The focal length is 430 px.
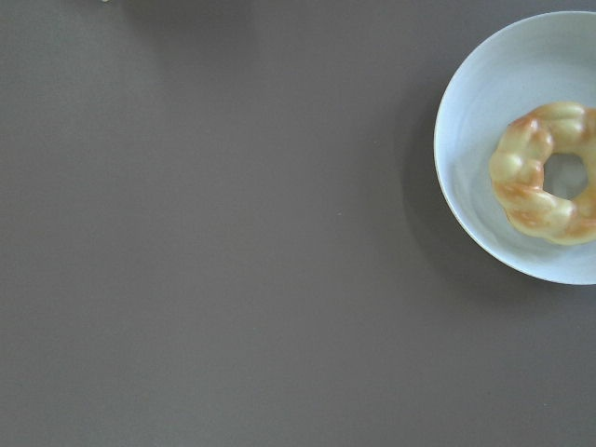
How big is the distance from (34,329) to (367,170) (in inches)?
11.85

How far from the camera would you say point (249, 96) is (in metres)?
0.353

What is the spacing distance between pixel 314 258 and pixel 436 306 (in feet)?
0.328

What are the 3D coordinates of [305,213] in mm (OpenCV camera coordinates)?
(6, -10, 343)

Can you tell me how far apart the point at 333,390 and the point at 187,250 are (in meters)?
0.159

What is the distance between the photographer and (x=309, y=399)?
1.097 ft

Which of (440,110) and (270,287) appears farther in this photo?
(270,287)

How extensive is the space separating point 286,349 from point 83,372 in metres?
0.167

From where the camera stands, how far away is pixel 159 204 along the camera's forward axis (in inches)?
13.91

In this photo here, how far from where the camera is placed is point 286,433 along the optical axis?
33.4 centimetres

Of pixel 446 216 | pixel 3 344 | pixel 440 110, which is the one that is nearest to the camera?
pixel 440 110

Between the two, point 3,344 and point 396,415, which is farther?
point 3,344

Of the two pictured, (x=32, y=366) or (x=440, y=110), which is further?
(x=32, y=366)

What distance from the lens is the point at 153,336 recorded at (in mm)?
347

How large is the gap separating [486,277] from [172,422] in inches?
10.58

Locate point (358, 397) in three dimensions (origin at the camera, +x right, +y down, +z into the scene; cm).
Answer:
(4.6, 13.1, 33.1)

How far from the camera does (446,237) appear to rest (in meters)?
0.333

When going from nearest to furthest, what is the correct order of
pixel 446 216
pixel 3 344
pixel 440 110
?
pixel 440 110, pixel 446 216, pixel 3 344

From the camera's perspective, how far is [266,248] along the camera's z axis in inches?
13.55

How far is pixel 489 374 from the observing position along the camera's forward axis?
324 mm

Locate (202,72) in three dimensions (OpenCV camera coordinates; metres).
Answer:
(-0.079, -0.127, 0.357)

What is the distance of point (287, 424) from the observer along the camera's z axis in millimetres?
335

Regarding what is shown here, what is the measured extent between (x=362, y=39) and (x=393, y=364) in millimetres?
257
